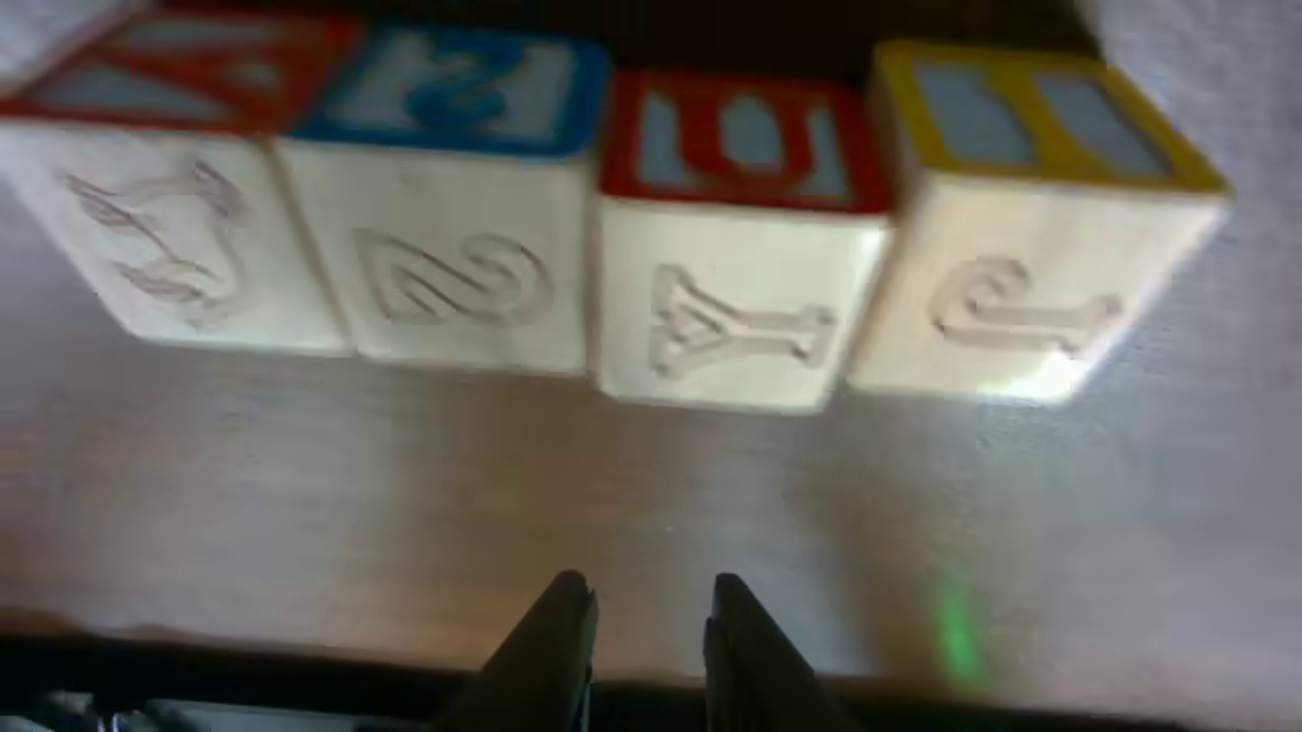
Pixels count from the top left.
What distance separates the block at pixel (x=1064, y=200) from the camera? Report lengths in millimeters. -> 61 mm
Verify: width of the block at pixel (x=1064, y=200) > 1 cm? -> yes
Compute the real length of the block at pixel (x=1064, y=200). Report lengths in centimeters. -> 4.1 cm
